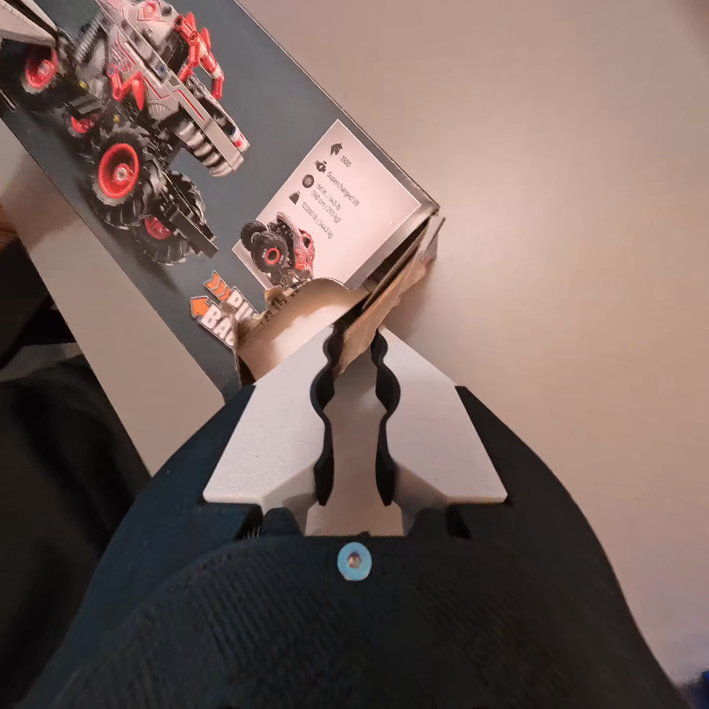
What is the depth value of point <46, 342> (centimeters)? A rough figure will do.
Somewhere near 43cm.

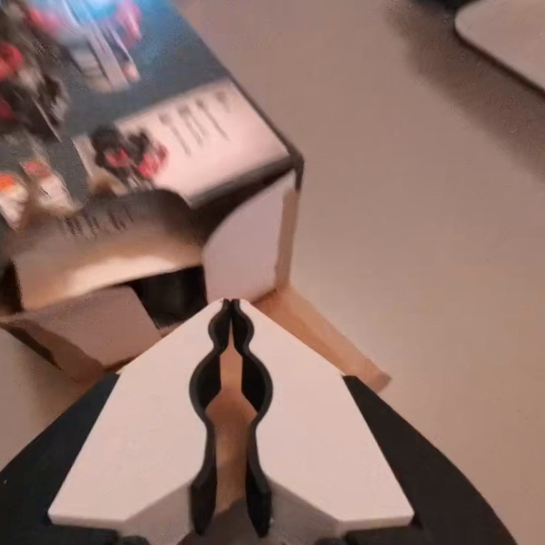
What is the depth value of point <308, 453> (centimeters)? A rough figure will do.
Somewhere near 7cm.

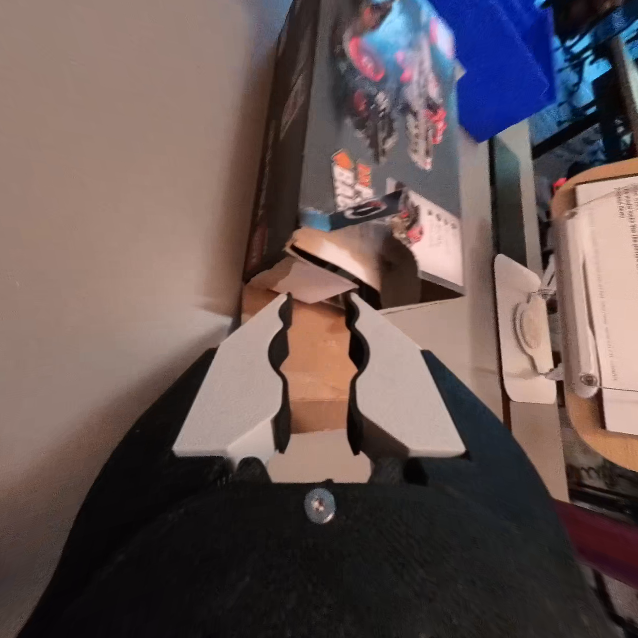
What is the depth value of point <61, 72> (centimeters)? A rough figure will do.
Somewhere near 17cm.

